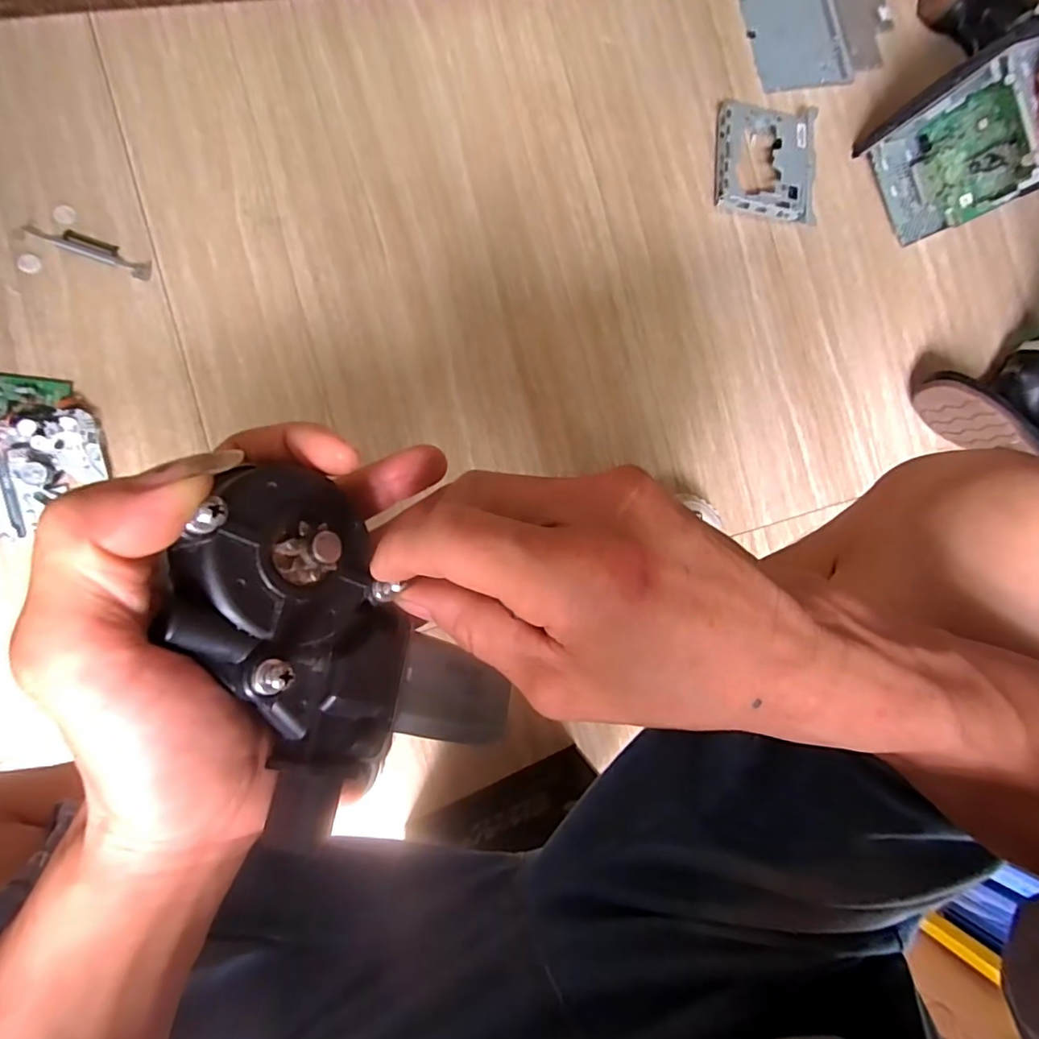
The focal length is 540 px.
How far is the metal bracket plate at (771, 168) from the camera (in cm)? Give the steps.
Opposite edges: (764, 108), (765, 217)
Physical span: about 14.5 cm
Span in the image = sqrt((765 - 764)^2 + (217 - 108)^2) = 109 px
Depth = focal length * physical span / span in the image = 540 * 14.5 / 109 = 71.8 cm
